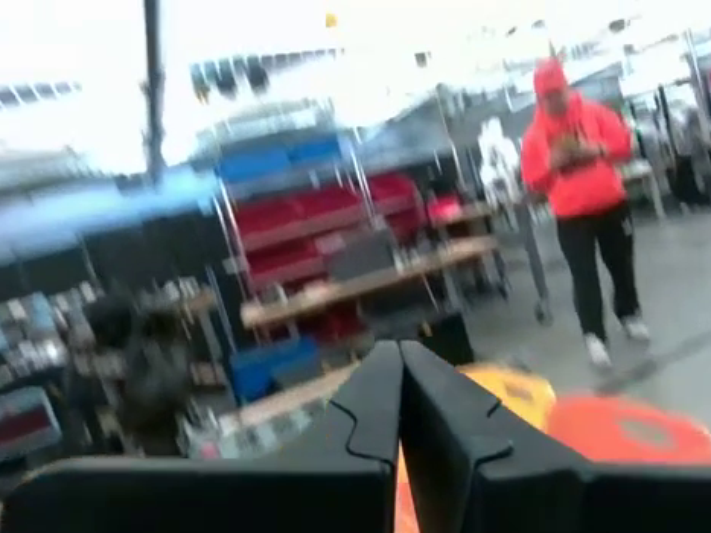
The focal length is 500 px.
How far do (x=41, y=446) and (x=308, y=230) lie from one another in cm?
212.3

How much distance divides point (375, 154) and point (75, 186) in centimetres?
233.8

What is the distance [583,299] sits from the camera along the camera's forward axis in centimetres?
277.3

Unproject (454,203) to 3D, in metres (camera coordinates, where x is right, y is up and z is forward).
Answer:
(0.791, 0.507, 3.981)

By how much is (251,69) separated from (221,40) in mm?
309

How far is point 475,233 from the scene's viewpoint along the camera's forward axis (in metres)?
3.995

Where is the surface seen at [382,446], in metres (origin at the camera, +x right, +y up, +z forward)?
(0.003, -0.023, 0.061)

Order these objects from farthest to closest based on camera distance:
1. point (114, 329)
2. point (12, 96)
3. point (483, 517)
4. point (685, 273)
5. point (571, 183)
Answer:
point (685, 273) → point (12, 96) → point (571, 183) → point (114, 329) → point (483, 517)

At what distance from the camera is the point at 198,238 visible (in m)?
3.710

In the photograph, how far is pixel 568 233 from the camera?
2.755 meters

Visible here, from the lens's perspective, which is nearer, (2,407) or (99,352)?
(99,352)

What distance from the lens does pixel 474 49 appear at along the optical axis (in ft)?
14.025

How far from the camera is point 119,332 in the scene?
0.589 meters

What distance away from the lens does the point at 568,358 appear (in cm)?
285.4

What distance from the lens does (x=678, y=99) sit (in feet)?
14.800

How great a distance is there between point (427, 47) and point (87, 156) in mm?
2855

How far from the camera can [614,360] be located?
2681 millimetres

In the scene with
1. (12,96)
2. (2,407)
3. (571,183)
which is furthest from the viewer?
(12,96)

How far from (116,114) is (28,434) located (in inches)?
96.54

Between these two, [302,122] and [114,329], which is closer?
[114,329]

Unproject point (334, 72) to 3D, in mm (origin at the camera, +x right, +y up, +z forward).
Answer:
(-179, 1605, 4095)

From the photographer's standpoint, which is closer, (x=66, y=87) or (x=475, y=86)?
(x=66, y=87)

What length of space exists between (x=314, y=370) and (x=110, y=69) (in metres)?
2.650
